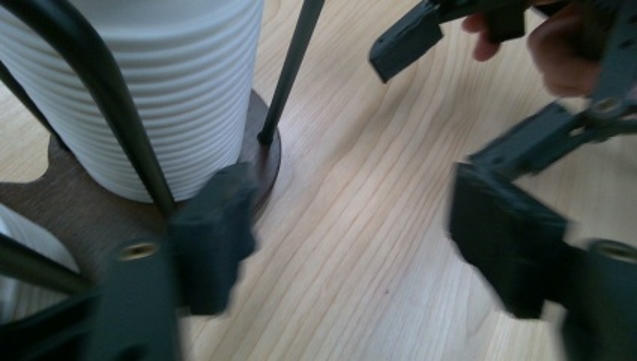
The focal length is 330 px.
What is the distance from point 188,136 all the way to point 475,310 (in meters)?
0.174

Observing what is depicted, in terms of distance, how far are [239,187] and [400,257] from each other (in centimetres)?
12.8

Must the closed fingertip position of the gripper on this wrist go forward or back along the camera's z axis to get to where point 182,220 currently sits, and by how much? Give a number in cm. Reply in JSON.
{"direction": "back", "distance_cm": 4.3}

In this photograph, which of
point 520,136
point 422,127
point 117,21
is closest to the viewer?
point 117,21

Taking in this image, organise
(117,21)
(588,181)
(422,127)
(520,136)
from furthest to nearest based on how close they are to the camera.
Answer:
(588,181)
(422,127)
(520,136)
(117,21)

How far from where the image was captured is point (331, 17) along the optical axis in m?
0.255

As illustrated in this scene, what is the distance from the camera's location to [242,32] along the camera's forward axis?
93 millimetres

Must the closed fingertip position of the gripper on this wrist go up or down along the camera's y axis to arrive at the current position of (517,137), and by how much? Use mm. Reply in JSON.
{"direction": "up", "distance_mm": 18}

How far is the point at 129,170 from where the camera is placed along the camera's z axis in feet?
0.400

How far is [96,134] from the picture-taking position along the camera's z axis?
4.00 inches

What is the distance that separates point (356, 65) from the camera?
23.9 centimetres

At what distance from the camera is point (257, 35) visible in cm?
10.8

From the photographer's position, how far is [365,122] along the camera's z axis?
218 mm

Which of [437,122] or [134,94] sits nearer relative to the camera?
[134,94]

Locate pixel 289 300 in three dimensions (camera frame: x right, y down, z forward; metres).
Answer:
(-0.014, 0.058, 0.158)

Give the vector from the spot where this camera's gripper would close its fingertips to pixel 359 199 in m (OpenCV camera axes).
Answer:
(0.014, 0.009, 0.080)

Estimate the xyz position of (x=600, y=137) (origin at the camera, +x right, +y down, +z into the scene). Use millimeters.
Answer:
(104, -16, 119)

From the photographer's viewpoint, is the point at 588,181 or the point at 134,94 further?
the point at 588,181

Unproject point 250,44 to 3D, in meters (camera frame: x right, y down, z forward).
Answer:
(-0.022, -0.043, 0.103)

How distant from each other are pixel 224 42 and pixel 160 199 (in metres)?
0.055

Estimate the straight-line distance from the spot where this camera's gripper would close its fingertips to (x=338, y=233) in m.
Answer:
0.073

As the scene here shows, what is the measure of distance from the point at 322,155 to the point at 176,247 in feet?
0.449

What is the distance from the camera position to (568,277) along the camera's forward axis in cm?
6.5

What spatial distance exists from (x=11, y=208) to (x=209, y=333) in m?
0.096

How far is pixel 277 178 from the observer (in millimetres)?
176

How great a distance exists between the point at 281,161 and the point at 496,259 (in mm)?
133

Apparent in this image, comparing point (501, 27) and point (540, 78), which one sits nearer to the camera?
point (501, 27)
